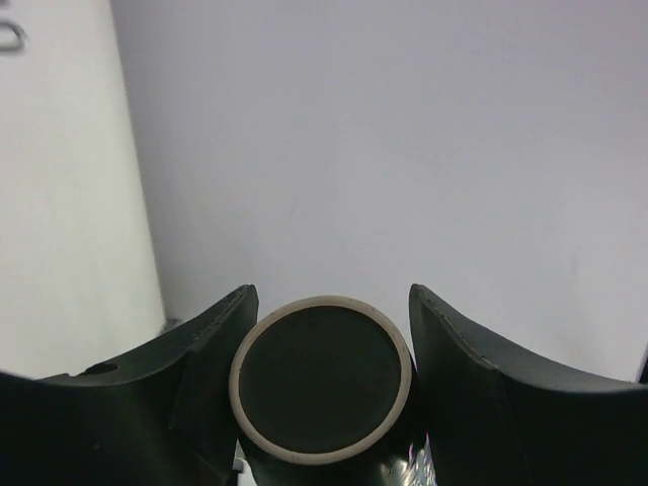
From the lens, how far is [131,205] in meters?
0.546

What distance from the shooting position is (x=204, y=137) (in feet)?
2.006

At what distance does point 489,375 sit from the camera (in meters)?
0.069

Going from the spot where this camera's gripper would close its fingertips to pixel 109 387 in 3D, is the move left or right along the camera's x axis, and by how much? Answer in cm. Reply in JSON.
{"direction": "left", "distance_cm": 3.0}

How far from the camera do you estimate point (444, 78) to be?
593mm

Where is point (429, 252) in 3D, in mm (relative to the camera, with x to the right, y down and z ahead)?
(178, 16, 699)

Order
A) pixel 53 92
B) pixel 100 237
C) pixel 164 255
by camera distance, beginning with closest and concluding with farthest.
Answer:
pixel 53 92 < pixel 100 237 < pixel 164 255

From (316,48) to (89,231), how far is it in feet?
1.283

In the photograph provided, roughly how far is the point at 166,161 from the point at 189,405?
2.010ft

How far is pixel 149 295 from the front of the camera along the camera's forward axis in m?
0.600

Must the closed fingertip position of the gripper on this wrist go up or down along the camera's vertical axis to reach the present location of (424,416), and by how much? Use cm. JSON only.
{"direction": "down", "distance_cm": 3.1}

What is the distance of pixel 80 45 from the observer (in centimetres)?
43.0

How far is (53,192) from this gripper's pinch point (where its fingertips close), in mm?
363

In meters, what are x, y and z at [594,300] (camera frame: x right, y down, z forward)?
(0.507, 0.108, 0.748)

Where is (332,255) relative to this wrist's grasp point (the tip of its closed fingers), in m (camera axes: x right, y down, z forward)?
(0.005, 0.002, 0.547)

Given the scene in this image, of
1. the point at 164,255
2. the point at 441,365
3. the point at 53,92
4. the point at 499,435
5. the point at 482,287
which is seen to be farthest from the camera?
the point at 482,287

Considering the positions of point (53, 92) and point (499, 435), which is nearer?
point (499, 435)

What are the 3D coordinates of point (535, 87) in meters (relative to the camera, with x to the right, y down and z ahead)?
(0.316, -0.239, 0.601)

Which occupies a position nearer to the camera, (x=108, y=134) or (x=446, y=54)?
(x=108, y=134)

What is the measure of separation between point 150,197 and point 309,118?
28.8 centimetres

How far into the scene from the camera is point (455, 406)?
0.087m

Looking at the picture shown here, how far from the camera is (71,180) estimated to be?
0.410 metres

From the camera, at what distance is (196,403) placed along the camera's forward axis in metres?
0.081

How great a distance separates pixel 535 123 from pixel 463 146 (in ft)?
0.384

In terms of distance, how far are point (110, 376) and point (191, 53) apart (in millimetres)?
603

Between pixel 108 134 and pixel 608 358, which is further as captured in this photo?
pixel 608 358

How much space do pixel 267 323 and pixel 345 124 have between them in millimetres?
539
